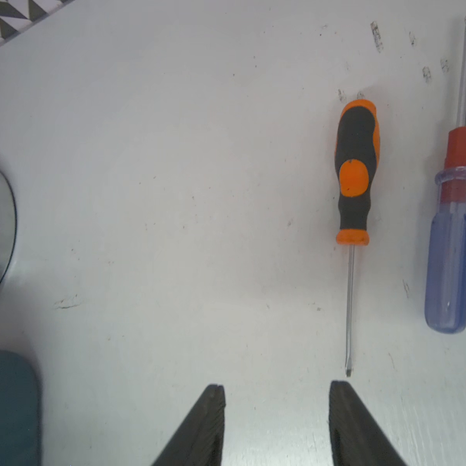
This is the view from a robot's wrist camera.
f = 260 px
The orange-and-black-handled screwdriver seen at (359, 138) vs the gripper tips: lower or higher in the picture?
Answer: The orange-and-black-handled screwdriver seen at (359, 138) is higher in the picture.
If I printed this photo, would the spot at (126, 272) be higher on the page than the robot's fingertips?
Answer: Yes.
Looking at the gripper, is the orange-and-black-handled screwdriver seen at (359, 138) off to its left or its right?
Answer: Pretty sure it's right.
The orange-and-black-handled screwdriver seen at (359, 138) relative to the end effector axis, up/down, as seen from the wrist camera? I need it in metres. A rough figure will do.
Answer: 0.07 m up in the wrist view.
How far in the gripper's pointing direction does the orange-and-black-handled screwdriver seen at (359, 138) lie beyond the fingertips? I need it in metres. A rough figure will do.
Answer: Around 0.10 m to go.
